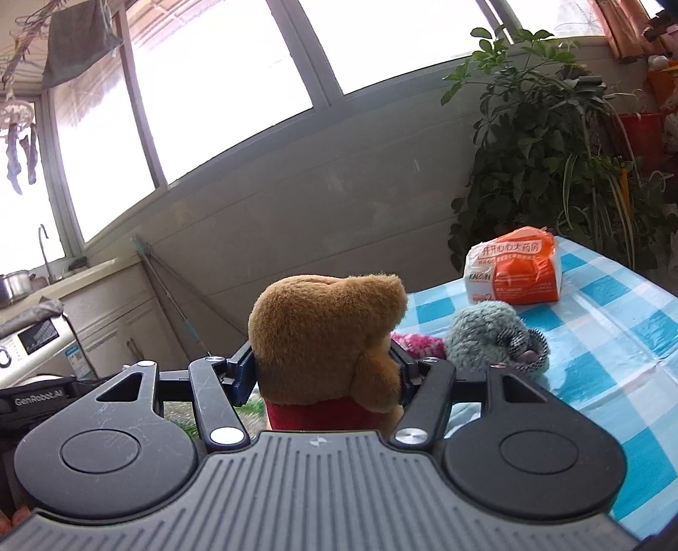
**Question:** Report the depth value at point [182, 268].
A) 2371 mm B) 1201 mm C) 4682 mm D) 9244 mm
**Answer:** B

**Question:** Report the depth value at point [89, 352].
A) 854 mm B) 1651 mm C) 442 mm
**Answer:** A

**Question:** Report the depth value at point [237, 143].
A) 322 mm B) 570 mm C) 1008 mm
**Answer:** C

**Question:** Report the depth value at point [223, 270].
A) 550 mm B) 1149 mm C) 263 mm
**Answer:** B

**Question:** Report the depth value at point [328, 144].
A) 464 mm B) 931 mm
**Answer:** B

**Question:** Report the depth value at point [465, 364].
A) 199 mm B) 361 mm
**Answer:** A

